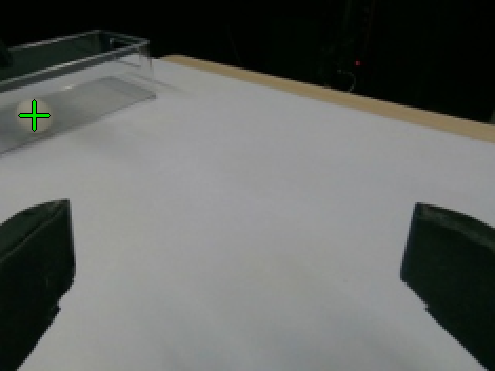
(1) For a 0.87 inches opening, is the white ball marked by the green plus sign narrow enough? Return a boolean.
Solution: false
